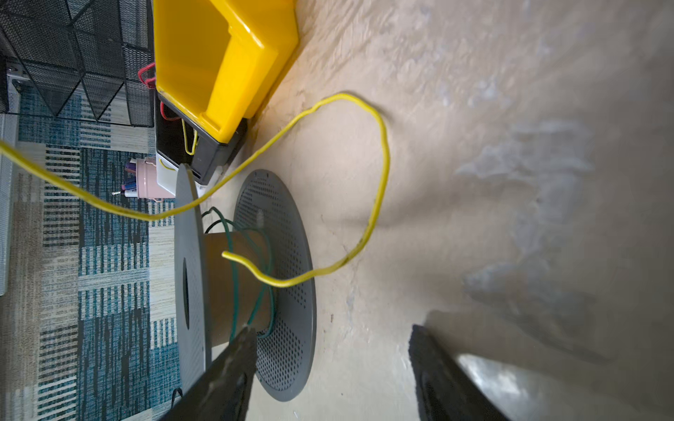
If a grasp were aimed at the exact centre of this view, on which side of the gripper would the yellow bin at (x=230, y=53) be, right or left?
Left

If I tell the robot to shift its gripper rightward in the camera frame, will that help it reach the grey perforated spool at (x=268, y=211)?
No

